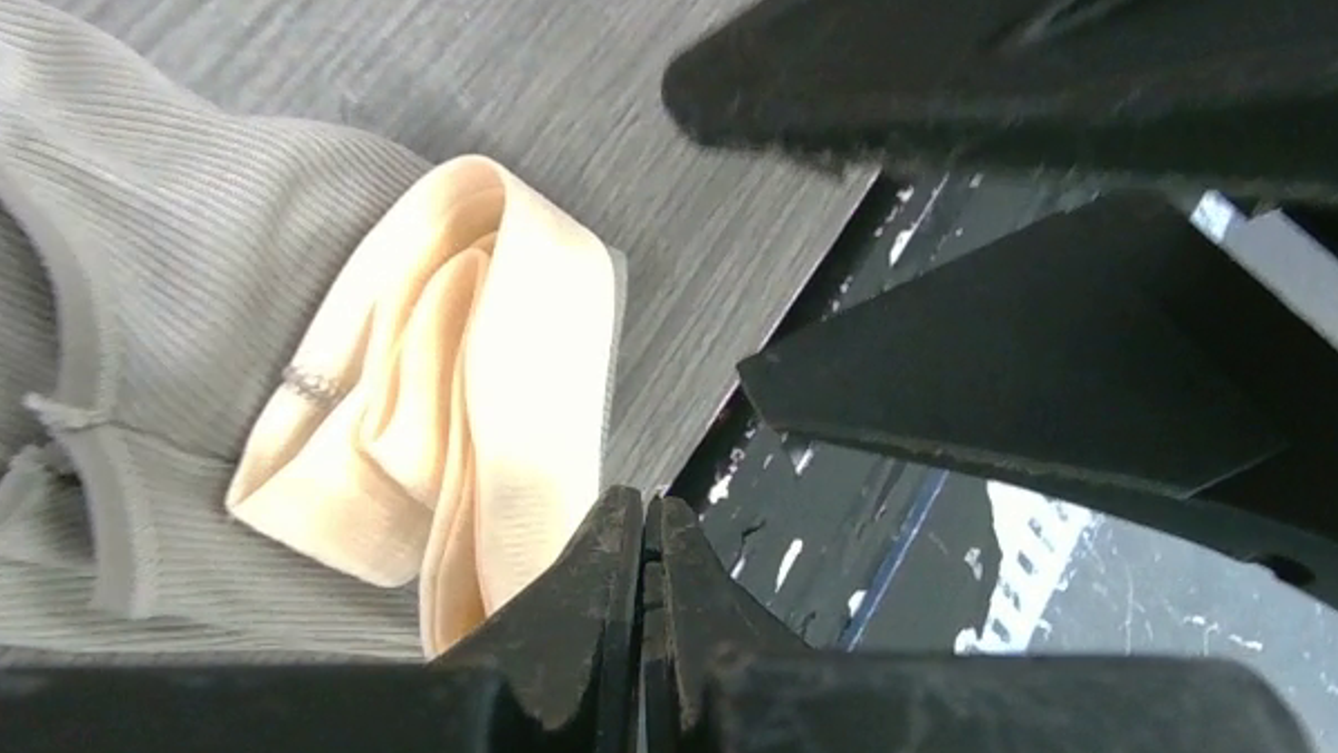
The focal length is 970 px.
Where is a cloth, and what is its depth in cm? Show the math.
Pixel: (421, 461)
Edges: (338, 568), (582, 226)
Span in the image = sqrt((582 - 338)^2 + (568 - 226)^2) = 420 px
Actual span: about 7.4 cm
Distance = focal length * actual span / span in the image = 970 * 7.4 / 420 = 17.1 cm
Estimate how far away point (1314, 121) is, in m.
0.076
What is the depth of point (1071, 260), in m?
0.152
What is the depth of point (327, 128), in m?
0.174
